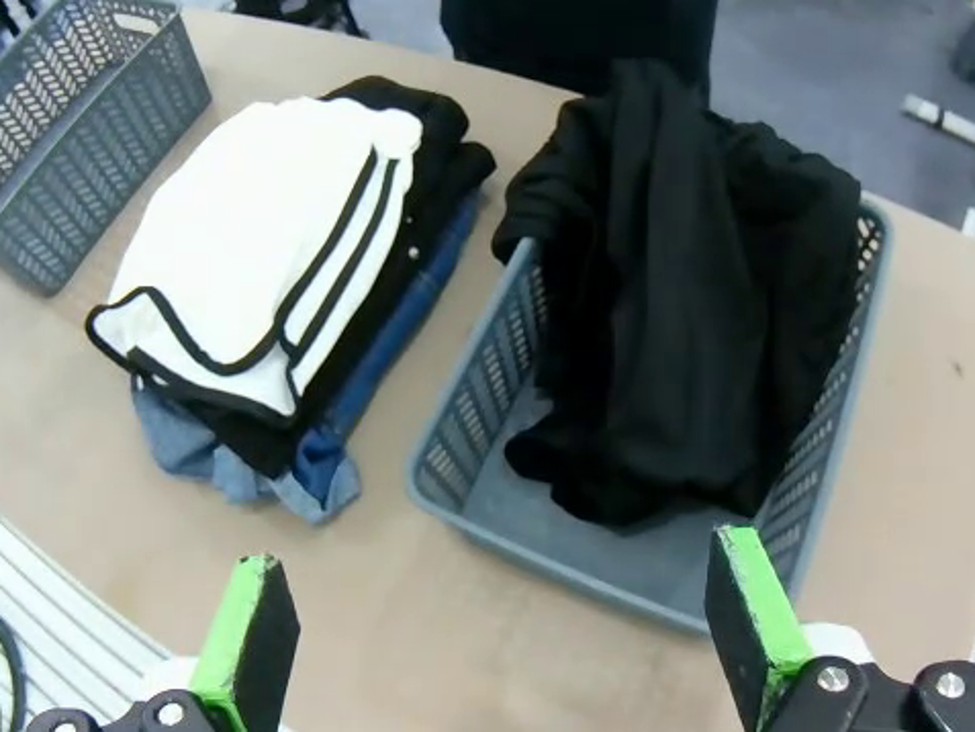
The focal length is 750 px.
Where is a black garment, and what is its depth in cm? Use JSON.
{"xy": [700, 240], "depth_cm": 45.2}
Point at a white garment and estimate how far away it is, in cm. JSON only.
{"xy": [236, 227], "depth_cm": 50.0}
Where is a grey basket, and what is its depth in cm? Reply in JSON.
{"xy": [50, 199], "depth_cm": 55.9}
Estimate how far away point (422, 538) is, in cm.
51.0
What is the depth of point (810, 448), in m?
0.447
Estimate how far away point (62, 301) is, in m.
0.613
